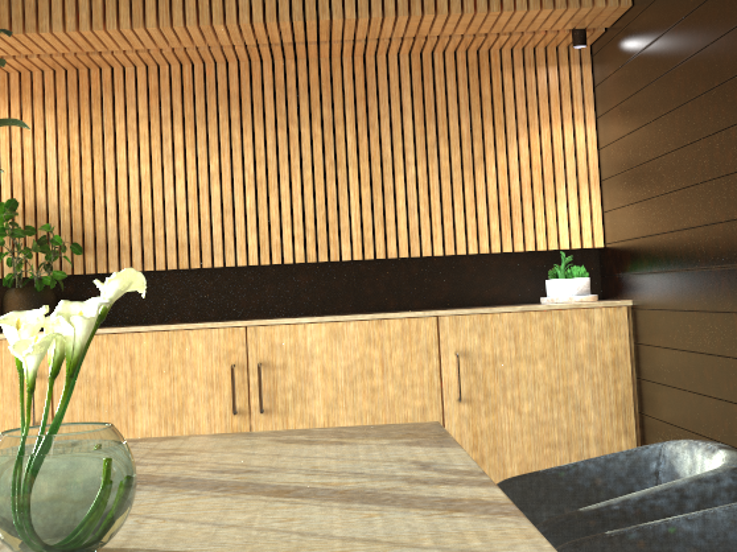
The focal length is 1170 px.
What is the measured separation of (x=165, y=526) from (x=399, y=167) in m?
5.78

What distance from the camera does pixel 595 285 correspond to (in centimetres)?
836

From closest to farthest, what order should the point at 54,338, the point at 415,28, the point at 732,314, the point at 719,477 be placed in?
the point at 54,338 < the point at 719,477 < the point at 732,314 < the point at 415,28

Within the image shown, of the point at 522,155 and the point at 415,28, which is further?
the point at 522,155

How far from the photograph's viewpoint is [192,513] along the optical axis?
2.66 meters

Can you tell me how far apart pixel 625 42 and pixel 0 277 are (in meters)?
4.44

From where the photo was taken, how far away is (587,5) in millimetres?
7039

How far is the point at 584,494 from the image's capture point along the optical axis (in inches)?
137

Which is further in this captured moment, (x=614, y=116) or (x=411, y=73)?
(x=411, y=73)

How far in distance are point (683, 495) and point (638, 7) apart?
4648mm

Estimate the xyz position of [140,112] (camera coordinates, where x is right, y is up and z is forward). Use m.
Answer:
(-1.58, 1.13, 8.06)

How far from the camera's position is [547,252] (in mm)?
8347

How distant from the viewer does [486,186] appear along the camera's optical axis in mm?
8339

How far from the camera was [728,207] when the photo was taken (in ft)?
18.5

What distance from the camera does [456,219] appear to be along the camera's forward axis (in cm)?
813

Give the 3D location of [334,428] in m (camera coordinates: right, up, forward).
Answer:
(-0.12, -0.54, 4.20)

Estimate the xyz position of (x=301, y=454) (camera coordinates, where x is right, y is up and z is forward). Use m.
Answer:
(-0.20, -0.53, 3.54)

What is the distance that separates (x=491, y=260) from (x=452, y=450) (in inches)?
195

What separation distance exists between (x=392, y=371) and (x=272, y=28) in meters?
2.28

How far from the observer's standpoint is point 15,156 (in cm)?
803

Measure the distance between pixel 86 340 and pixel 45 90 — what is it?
245 inches

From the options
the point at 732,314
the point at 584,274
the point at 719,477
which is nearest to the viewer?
the point at 719,477

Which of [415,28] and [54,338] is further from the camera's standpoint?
[415,28]
